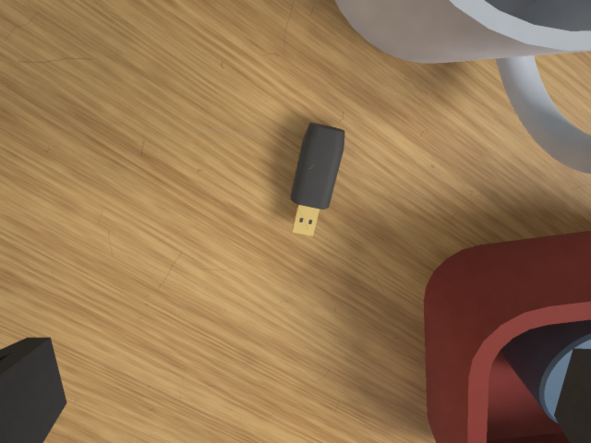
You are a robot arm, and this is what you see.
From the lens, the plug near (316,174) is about 14.2 cm away.
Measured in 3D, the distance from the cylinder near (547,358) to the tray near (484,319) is 3.9 cm.
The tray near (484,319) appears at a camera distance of 13.0 cm.
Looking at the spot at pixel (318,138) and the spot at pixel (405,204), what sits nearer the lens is the spot at pixel (318,138).
